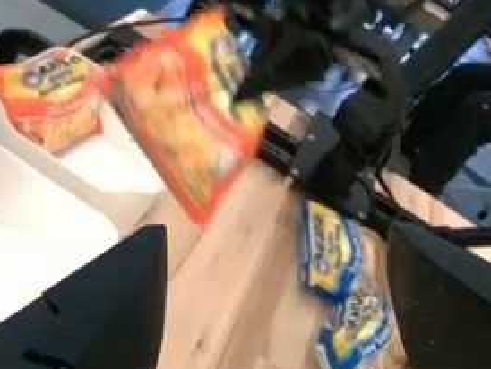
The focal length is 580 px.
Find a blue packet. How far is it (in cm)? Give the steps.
Position in the image: (335, 264)
Opposite edges: (302, 250), (366, 252)
Apparent size = sqrt((366 - 302)**2 + (252 - 250)**2) = 64 px
Physical size ~ 8.0 cm
Depth = focal length * physical size / apparent size = 580 * 8.0 / 64 = 72.5 cm
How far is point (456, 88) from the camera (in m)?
2.297
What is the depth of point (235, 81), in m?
0.459
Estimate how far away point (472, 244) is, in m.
0.792
